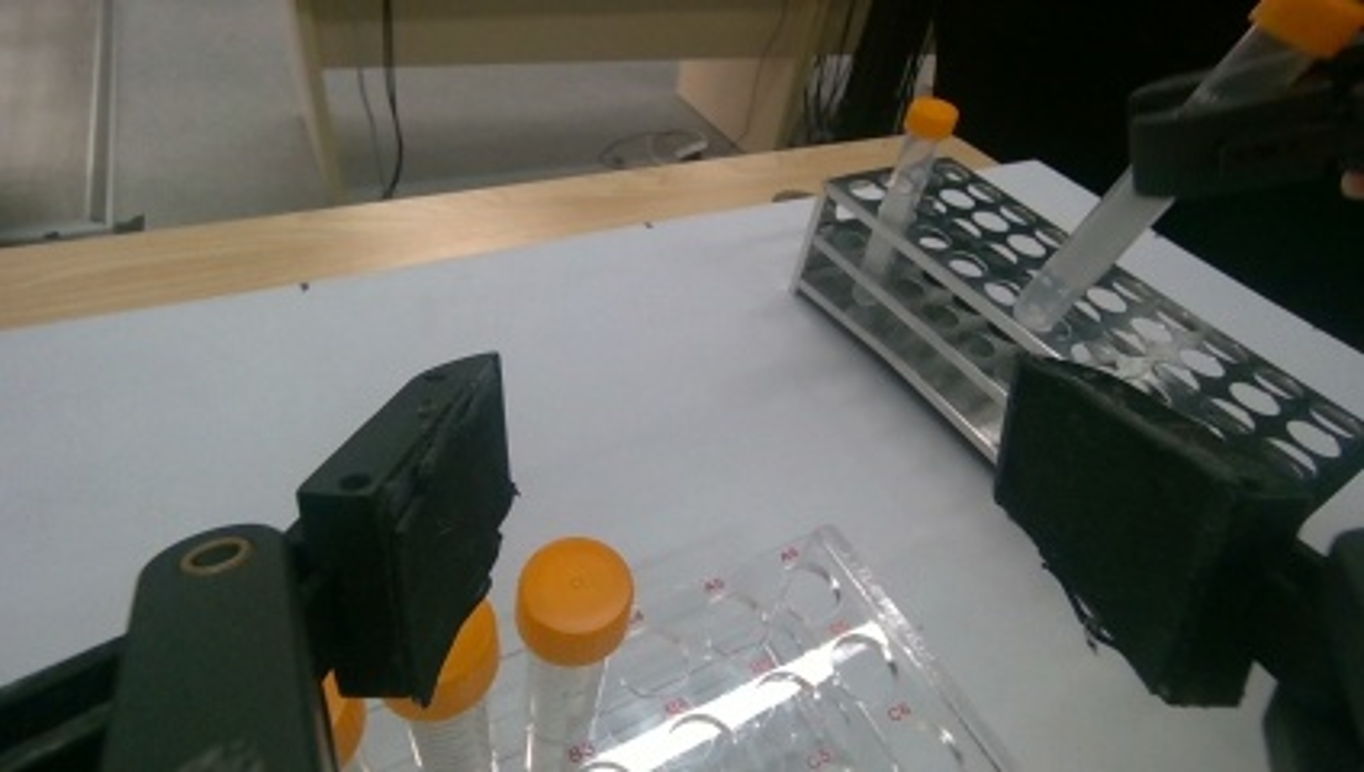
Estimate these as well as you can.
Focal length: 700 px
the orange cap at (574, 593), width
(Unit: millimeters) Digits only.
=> 19
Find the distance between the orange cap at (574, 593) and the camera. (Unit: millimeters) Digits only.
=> 122
